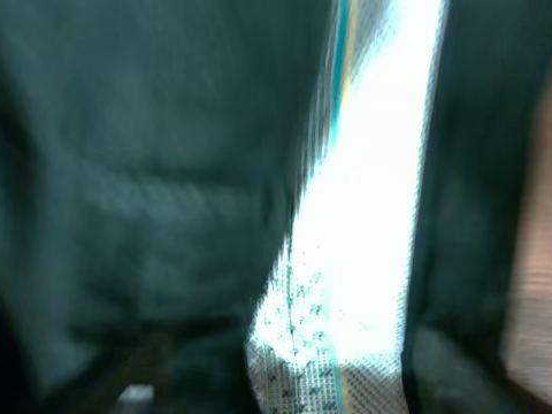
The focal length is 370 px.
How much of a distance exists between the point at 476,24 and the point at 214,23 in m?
0.08

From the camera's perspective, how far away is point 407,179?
123 millimetres

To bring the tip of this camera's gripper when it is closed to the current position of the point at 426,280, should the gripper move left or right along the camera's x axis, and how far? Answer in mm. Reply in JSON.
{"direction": "right", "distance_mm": 49}

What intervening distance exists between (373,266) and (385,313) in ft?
0.06

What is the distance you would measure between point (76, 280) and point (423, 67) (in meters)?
0.15

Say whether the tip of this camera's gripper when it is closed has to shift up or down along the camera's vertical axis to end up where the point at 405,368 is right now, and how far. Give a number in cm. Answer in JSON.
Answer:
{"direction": "down", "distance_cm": 2.8}

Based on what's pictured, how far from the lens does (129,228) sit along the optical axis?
0.487 feet

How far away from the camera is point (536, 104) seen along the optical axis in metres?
0.11

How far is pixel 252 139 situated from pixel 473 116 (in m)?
0.07

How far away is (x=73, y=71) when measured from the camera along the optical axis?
0.14 m

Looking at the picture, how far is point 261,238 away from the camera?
139mm

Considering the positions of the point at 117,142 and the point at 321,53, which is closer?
the point at 321,53

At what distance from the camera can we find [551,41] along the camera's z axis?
0.11 meters

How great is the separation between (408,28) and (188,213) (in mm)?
99

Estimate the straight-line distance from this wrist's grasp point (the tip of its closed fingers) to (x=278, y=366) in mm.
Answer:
58

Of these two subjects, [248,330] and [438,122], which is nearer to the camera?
[438,122]

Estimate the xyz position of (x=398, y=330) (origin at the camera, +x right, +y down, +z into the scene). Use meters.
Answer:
(0.046, 0.046, 0.136)

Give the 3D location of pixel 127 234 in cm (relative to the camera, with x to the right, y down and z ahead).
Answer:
(-5.8, 1.1, 14.9)

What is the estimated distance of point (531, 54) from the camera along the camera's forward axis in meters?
0.11

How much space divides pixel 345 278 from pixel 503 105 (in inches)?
3.06

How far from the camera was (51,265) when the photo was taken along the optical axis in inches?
6.16

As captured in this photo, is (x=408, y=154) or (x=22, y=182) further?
(x=22, y=182)

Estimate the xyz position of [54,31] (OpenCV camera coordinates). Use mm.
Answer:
(-76, -61, 132)

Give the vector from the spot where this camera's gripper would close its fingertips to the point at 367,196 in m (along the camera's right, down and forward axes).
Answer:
(0.027, -0.038, 0.031)

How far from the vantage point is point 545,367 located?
0.13 m
